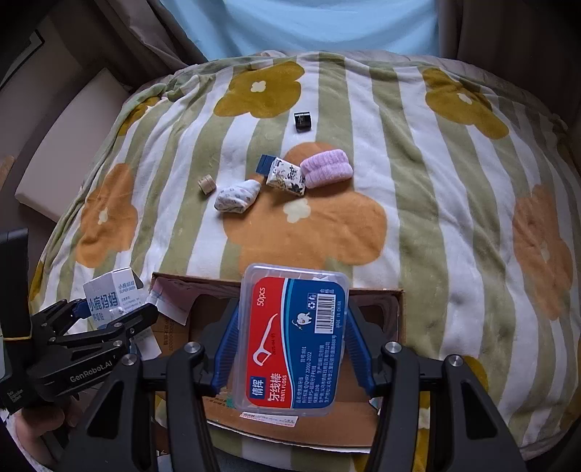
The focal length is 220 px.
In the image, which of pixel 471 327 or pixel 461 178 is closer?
pixel 471 327

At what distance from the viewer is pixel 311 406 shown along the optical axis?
8.7 cm

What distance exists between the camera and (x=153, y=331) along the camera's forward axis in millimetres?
249

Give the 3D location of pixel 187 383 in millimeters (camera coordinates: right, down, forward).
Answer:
(-33, 43, 56)

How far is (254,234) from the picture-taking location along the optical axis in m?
0.35

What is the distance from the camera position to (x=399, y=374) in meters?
0.06

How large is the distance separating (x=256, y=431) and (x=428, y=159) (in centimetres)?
46.6

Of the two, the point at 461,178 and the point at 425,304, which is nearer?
the point at 425,304

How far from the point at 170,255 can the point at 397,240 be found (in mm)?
383

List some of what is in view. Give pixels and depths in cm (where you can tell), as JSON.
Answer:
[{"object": "small blue box", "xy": [267, 163], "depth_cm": 36.0}, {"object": "clear dental floss case", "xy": [294, 337]}, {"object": "striped flower blanket", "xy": [435, 181], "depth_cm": 29.9}, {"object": "patterned packet", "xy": [286, 176], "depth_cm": 33.8}, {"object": "tan spool", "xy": [206, 183], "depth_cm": 39.3}, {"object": "black clip", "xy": [303, 121], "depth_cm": 38.2}]

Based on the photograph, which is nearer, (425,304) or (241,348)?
(241,348)

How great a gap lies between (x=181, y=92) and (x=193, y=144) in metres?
0.30

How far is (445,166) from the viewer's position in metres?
0.30

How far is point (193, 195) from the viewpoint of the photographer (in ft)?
1.35

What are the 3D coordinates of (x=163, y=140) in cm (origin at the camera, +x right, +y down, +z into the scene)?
(-32.1, -27.1, 44.6)

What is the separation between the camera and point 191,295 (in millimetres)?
313

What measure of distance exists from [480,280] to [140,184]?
27.69 inches

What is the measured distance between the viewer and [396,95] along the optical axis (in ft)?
1.28
